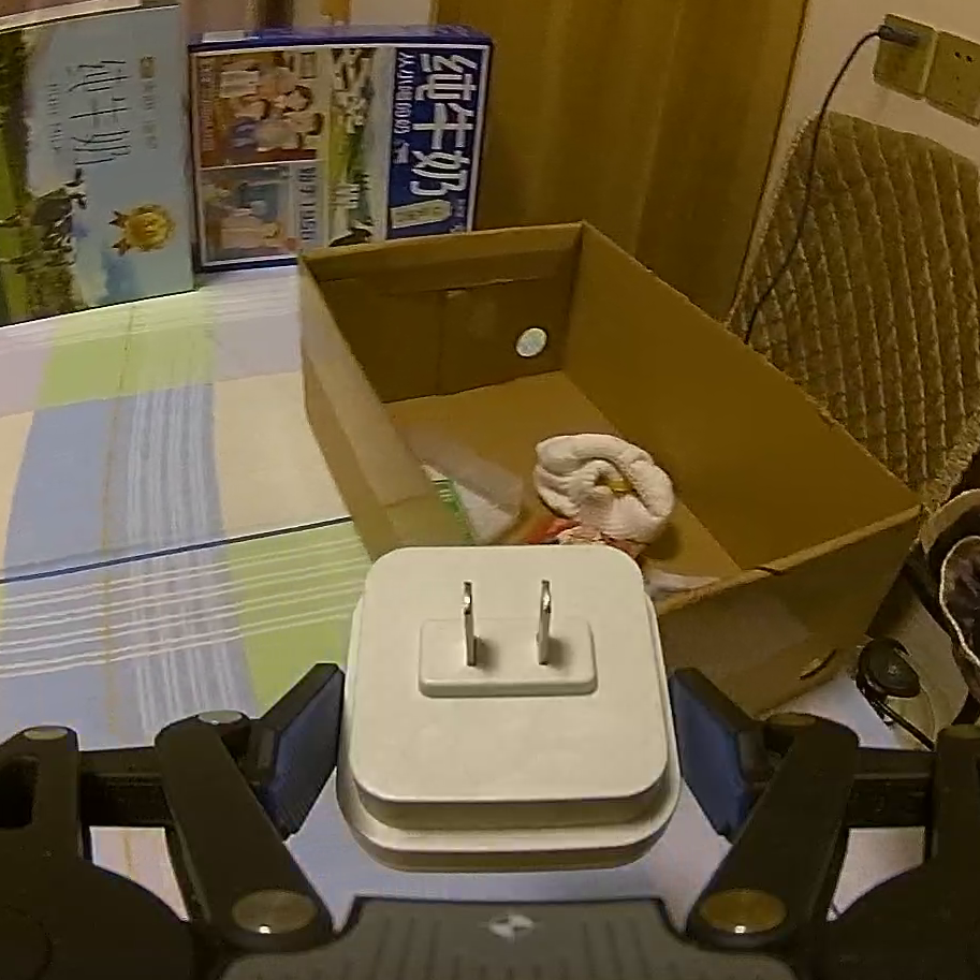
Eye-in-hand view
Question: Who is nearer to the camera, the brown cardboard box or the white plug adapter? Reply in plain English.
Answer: The white plug adapter, by the look of it.

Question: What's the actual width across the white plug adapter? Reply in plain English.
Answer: About 2.1 inches, judging by the image.

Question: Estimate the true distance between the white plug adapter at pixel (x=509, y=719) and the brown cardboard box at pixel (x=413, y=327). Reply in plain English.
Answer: That's roughly 17.7 inches.

